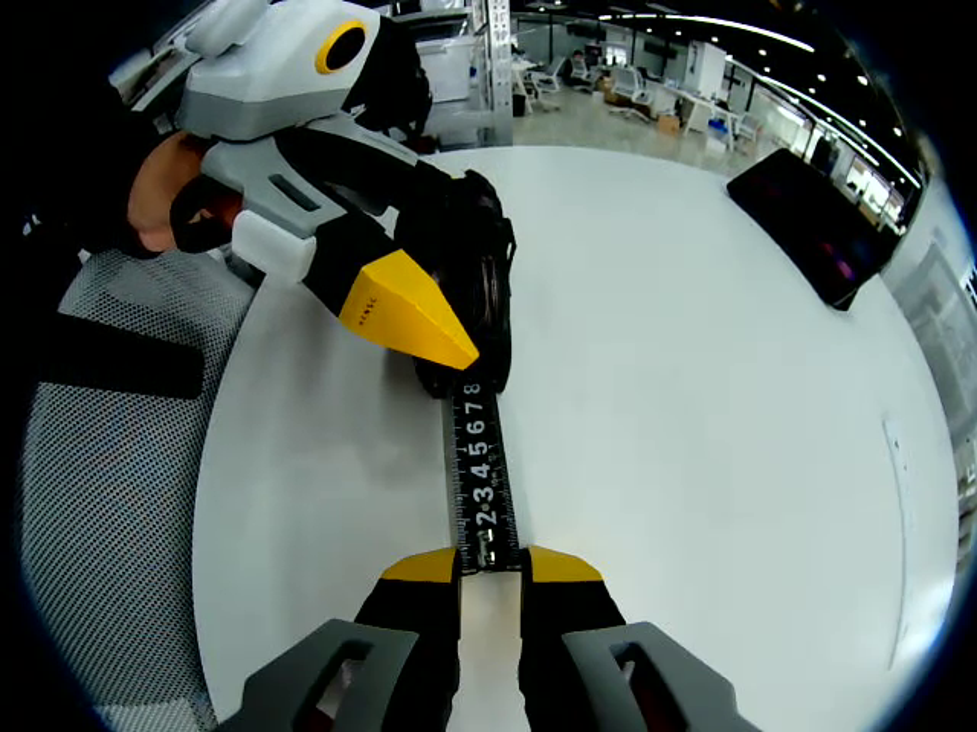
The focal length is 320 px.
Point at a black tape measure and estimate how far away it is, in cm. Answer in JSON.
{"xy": [483, 511], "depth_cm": 11.3}
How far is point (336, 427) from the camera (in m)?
0.162
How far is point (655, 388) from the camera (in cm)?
16.3
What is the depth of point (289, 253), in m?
0.083
